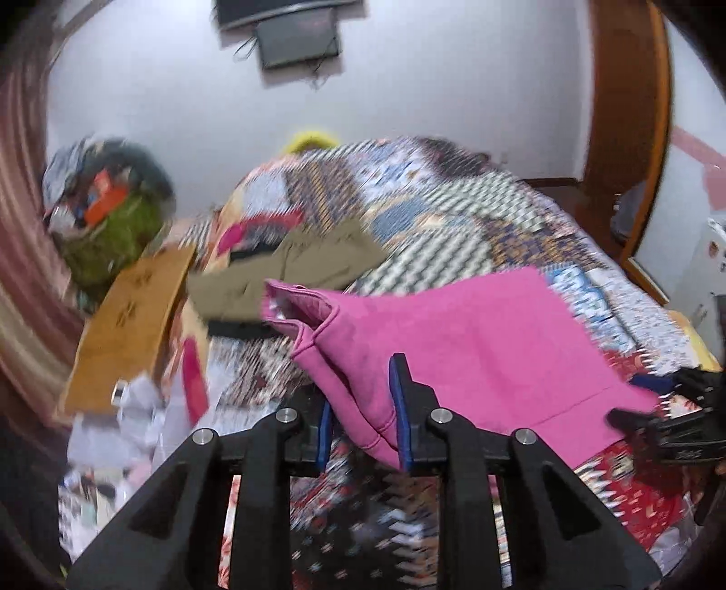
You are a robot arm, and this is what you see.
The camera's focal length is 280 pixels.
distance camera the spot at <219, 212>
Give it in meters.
0.875
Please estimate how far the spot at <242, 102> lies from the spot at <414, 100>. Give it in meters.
0.932
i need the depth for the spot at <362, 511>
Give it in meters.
0.142
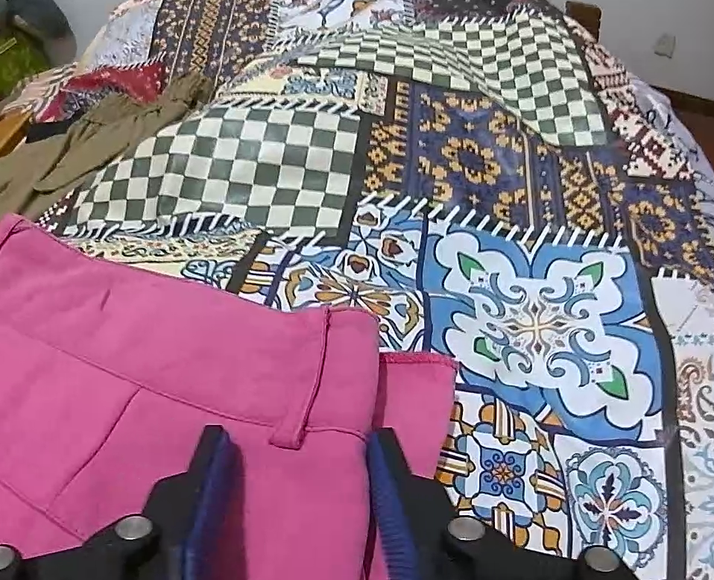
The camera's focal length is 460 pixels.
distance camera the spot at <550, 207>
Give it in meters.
0.278
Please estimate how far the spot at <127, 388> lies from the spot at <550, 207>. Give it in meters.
0.261
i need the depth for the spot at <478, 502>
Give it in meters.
0.138
